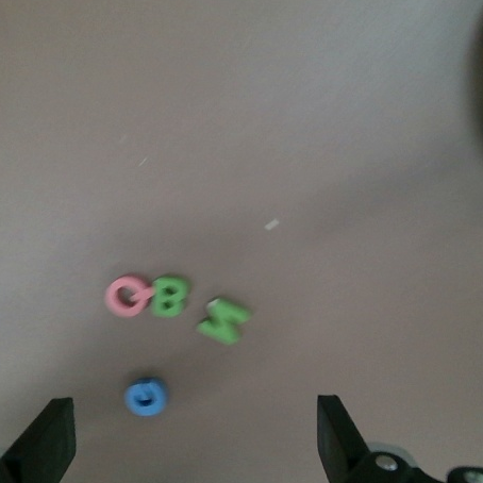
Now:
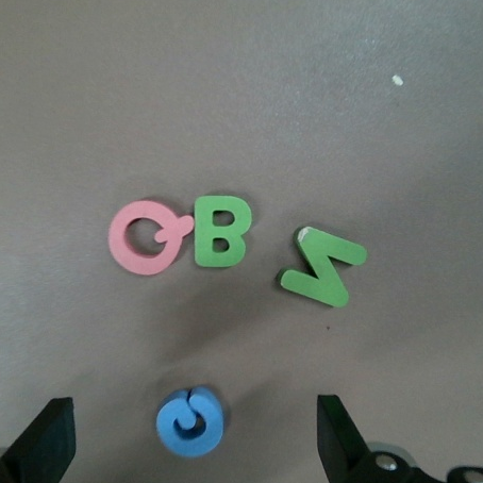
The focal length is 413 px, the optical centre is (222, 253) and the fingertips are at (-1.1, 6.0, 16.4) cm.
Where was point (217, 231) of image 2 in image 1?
[166, 297]
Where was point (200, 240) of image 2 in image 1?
[156, 302]
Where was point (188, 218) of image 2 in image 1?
[151, 289]
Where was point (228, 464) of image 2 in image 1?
[167, 421]
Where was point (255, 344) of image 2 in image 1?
[184, 358]
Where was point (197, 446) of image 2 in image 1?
[149, 410]
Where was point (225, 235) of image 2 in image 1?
[170, 300]
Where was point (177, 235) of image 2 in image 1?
[143, 298]
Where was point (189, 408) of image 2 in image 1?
[146, 389]
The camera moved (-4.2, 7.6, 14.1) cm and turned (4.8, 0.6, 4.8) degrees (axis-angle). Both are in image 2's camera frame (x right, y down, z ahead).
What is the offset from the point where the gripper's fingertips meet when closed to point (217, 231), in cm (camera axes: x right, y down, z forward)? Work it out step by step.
Match in image 1: (166, 297)
Lens distortion: small
Corrected for the turn = (166, 297) rotated by (-4.8, -0.6, -4.8) degrees = (166, 337)
Shift in y = 337 - 231 = 106 px
Pixels from centre = 337 - 253 = 84 px
Depth = (focal length × move down - pixels from centre × move ahead) / shift = (413 × 7.6 - 84 × 14.1) / 106 = (3138.8 - 1184.4) / 106 = 1954.4 / 106 = 18.4 cm
Right of the camera = (x - centre x) × depth / focal length = (217 - 222) × 18.4 / 413 = -0.2 cm
Down from the camera = (y - centre y) × depth / focal length = (231 - 253) × 18.4 / 413 = -1.0 cm
Offset = (right, down, depth) - fingertips = (-0.2, -1.0, 18.4) - (-1.1, 6.0, 16.4) = (0.9, -7.0, 2.0) cm
Would closing now pinch that exact spot? no
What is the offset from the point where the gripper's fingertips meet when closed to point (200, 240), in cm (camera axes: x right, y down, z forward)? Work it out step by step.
Match in image 1: (156, 302)
Lens distortion: small
Corrected for the turn = (156, 302) rotated by (-4.8, -0.6, -4.8) degrees = (156, 343)
Shift in y = 343 - 240 = 103 px
Pixels from centre = 343 - 253 = 90 px
Depth = (focal length × move down - pixels from centre × move ahead) / shift = (413 × 7.6 - 90 × 14.1) / 103 = (3138.8 - 1269) / 103 = 1869.8 / 103 = 18.2 cm
Right of the camera = (x - centre x) × depth / focal length = (200 - 222) × 18.2 / 413 = -1.0 cm
Down from the camera = (y - centre y) × depth / focal length = (240 - 253) × 18.2 / 413 = -0.6 cm
Offset = (right, down, depth) - fingertips = (-1.0, -0.6, 18.2) - (-1.1, 6.0, 16.4) = (0.1, -6.6, 1.8) cm
Would closing now pinch that exact spot? no
